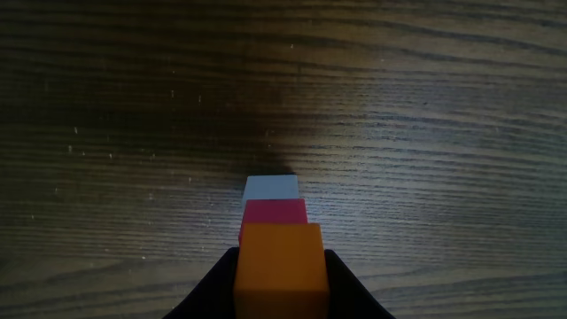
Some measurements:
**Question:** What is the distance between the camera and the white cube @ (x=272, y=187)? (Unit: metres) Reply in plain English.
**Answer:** The depth of the white cube @ (x=272, y=187) is 0.137 m.

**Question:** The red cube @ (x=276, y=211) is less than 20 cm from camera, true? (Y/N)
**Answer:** Y

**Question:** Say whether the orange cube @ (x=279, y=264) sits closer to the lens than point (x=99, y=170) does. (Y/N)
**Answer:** Y

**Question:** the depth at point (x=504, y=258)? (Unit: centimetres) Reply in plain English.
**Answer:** The camera is separated from point (x=504, y=258) by 16.9 cm.

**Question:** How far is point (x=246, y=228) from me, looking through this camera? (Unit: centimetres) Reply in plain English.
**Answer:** Point (x=246, y=228) lies at roughly 9.2 cm from the camera.

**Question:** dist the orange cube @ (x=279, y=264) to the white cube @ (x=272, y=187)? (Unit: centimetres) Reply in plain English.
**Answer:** distance from the orange cube @ (x=279, y=264) to the white cube @ (x=272, y=187) is roughly 5.8 cm

